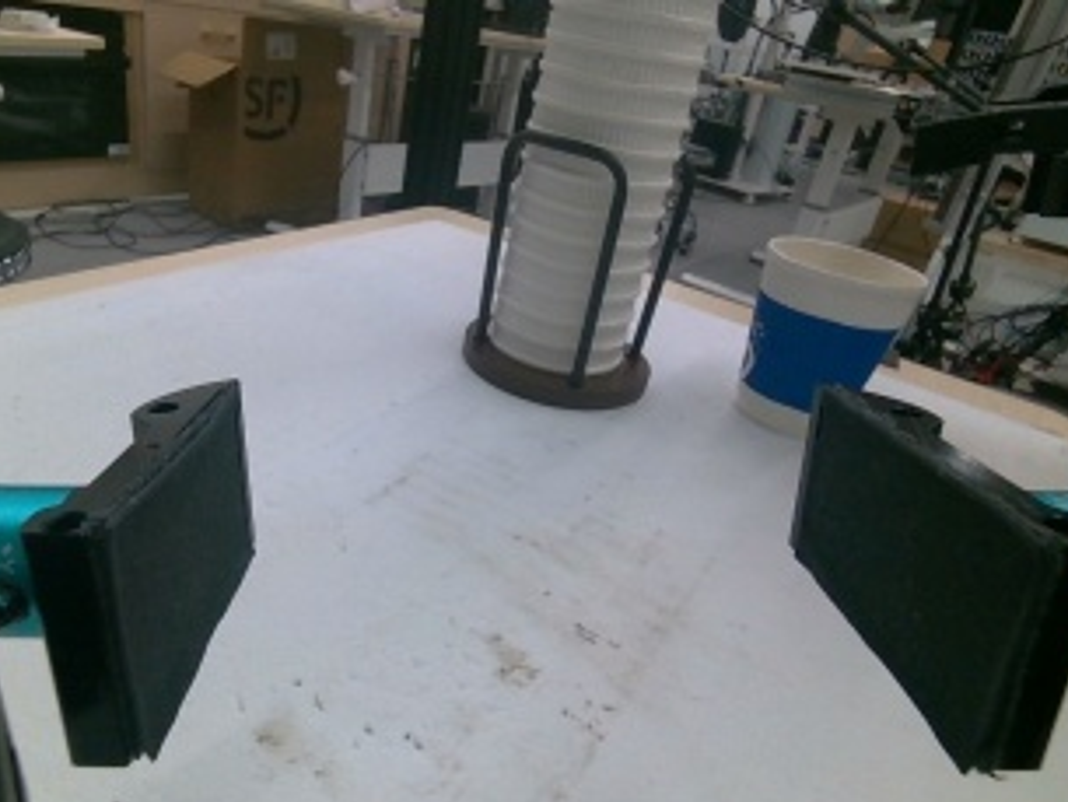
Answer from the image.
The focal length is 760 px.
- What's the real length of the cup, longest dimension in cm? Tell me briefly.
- It's about 11.0 cm long.
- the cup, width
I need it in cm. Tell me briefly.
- Something like 6.5 cm.
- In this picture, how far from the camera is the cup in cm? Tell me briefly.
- I'd say 36.6 cm.
